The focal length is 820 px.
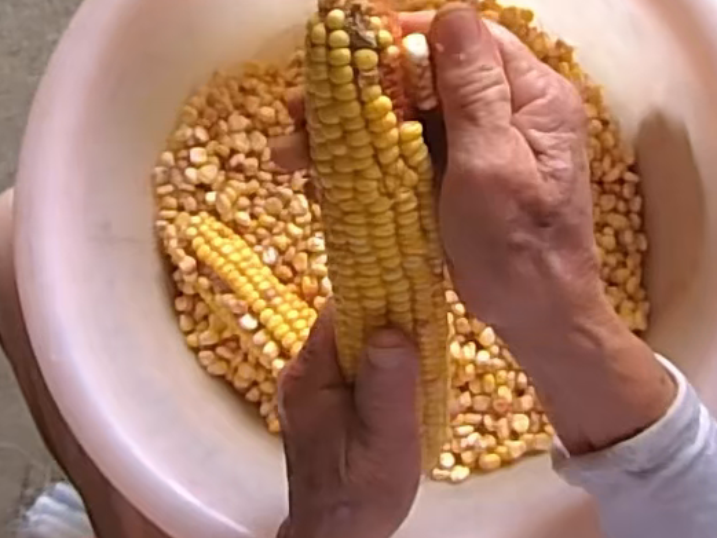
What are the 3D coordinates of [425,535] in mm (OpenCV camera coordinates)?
(34, 129, 402)

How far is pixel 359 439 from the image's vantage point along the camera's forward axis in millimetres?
313

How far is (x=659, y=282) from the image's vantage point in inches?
17.80

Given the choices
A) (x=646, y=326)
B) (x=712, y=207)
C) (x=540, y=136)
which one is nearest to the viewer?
(x=540, y=136)

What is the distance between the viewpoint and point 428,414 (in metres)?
0.34

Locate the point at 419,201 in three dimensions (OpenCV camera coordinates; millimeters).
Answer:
(21, -23, 271)

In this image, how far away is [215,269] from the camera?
0.47 m

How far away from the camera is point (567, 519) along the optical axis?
39.4 centimetres

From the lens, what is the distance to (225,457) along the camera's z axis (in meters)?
0.44

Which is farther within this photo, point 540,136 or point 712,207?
point 712,207

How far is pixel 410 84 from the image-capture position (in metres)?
0.26

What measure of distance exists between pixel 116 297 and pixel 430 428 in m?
0.20

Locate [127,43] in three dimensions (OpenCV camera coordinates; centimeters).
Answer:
(-11.9, -11.8, 43.1)

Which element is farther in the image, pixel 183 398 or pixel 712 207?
pixel 183 398

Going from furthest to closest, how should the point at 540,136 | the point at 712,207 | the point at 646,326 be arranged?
1. the point at 646,326
2. the point at 712,207
3. the point at 540,136

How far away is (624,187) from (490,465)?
0.589ft

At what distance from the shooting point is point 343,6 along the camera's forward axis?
0.24 meters

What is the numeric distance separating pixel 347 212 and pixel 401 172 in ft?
0.08

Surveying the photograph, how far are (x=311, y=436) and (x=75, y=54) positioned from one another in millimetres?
232

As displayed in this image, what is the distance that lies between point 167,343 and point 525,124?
0.29 meters

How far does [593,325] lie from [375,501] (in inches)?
4.59

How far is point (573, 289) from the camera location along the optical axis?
259mm
